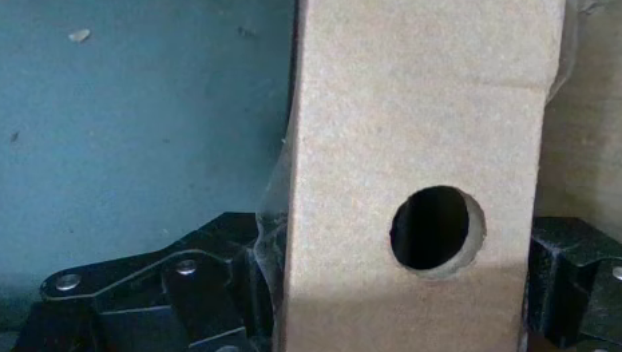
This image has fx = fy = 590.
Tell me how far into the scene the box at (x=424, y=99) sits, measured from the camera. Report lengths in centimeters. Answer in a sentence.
The range from the camera to the box at (x=424, y=99) is 11.4 cm.
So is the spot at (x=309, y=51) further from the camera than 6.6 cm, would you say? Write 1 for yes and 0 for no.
1
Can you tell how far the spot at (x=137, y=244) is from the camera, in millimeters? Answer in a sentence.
Seen from the camera, the spot at (x=137, y=244) lies at a depth of 281 mm.
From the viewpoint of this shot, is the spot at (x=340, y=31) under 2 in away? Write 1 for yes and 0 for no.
0
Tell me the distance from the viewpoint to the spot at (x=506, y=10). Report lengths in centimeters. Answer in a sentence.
From where the picture was taken, the spot at (x=506, y=10) is about 11.3 cm away.
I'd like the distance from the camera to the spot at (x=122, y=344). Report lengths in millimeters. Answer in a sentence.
Relative to the camera, the spot at (x=122, y=344) sits at a depth of 108 mm.
